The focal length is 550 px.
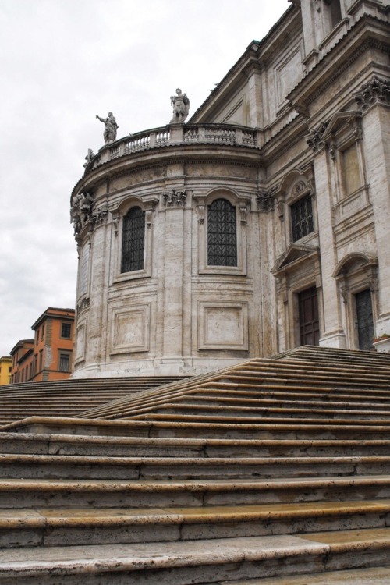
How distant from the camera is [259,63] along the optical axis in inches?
936

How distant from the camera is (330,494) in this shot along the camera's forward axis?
4.65 m

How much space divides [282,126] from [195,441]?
61.0ft

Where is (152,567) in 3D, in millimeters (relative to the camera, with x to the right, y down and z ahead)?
(-235, 1522, 3047)

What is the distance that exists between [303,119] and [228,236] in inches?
205

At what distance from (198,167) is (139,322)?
666 centimetres

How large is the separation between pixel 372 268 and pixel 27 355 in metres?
50.0

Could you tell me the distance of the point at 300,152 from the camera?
19875mm

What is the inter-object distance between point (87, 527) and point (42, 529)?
0.28m

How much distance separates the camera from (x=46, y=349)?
5159cm

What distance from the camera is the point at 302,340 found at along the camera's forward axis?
19297 mm

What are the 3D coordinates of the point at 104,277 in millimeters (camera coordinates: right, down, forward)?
(-3697, -624, 22578)

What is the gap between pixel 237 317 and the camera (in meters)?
20.6

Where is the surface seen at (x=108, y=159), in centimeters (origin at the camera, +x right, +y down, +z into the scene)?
(-372, -574, 2375)

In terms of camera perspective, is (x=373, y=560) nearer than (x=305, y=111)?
Yes

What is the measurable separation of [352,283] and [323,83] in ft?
21.4

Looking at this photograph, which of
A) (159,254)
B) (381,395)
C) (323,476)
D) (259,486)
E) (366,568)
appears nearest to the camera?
(366,568)

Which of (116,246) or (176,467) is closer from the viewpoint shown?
(176,467)

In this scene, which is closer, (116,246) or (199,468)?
(199,468)

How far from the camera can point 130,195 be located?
22.6 m

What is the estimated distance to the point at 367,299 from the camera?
15211 mm

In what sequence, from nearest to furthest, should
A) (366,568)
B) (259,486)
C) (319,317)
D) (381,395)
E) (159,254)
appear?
(366,568), (259,486), (381,395), (319,317), (159,254)

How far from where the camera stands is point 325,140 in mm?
17172
